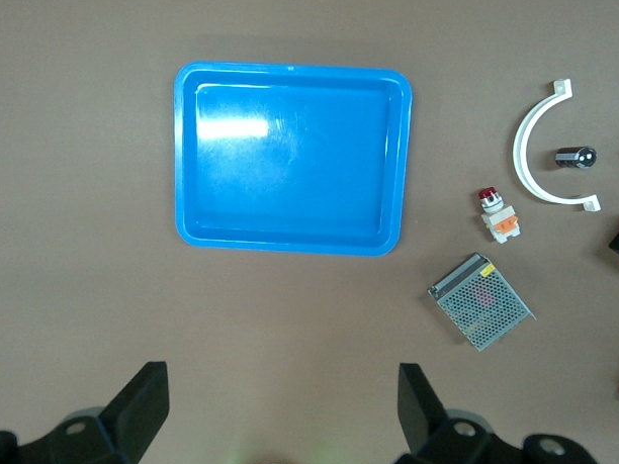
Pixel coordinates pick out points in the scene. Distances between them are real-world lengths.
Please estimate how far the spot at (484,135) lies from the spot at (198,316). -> approximately 53.0 centimeters
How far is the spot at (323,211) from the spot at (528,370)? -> approximately 43.8 centimeters
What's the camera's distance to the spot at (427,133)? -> approximately 58.5 centimeters
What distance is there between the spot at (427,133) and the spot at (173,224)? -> approximately 41.3 centimeters
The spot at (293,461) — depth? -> approximately 69.0 centimeters
